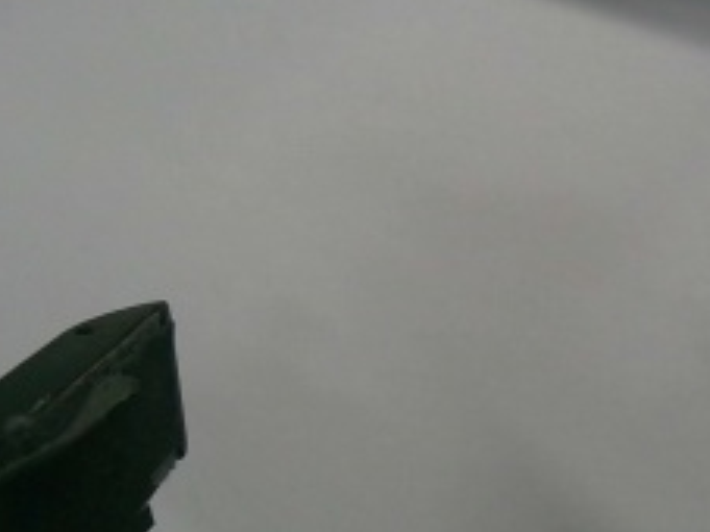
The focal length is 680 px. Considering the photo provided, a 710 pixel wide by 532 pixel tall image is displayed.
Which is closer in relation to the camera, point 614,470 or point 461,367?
point 614,470

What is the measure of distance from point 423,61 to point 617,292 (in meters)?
0.110

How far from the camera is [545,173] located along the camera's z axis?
19.8 centimetres

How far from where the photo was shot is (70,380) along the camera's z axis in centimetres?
7.2

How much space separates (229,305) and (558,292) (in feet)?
0.286

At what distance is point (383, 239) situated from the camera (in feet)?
0.631

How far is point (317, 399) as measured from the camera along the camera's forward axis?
0.547 ft

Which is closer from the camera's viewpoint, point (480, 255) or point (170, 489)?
point (170, 489)

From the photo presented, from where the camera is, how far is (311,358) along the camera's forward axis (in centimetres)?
17.3

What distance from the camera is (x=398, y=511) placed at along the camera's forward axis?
0.486ft

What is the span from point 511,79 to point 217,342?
4.99 inches

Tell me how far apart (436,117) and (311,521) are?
0.129 m

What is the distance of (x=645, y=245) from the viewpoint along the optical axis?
0.178 m

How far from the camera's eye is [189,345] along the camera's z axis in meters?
0.181

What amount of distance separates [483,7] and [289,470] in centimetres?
18.0

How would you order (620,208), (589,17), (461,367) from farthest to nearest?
1. (589,17)
2. (620,208)
3. (461,367)

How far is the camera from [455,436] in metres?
0.156

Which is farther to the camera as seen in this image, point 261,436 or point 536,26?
point 536,26

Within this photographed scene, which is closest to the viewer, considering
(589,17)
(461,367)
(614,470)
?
(614,470)

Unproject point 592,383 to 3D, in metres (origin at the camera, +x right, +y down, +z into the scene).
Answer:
(0.058, 0.028, 0.158)

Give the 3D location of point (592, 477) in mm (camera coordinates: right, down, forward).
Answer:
(53, 47, 145)

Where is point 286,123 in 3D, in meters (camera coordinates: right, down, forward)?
(-0.021, -0.046, 0.226)

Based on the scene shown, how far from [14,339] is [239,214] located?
0.066 metres
